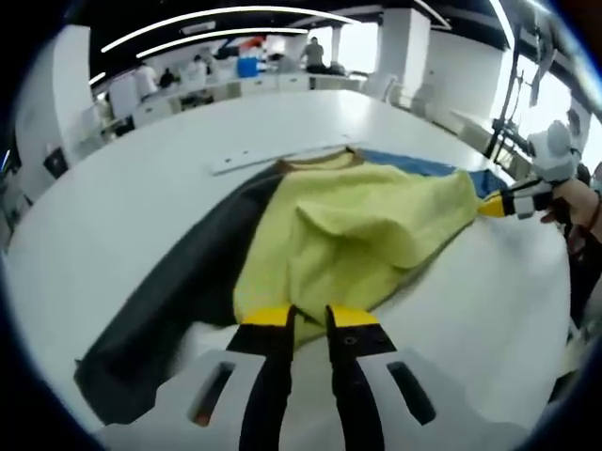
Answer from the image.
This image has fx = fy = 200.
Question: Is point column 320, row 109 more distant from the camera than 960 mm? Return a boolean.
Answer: False

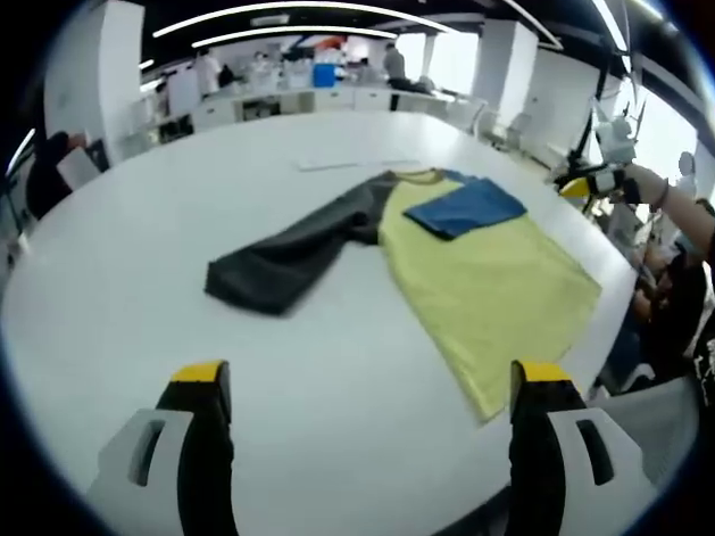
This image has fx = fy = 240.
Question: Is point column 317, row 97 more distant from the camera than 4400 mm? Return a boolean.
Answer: False

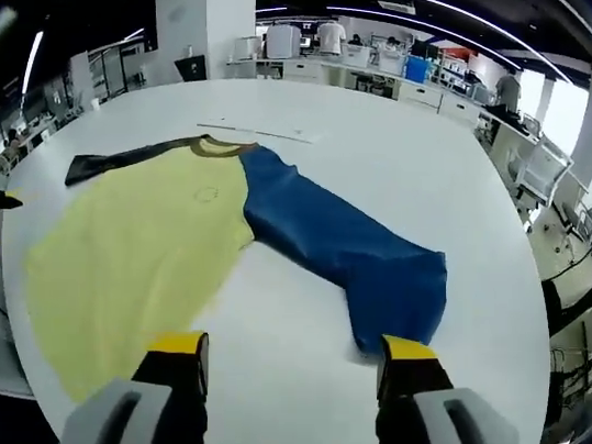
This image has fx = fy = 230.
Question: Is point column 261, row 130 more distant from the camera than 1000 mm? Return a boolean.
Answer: False

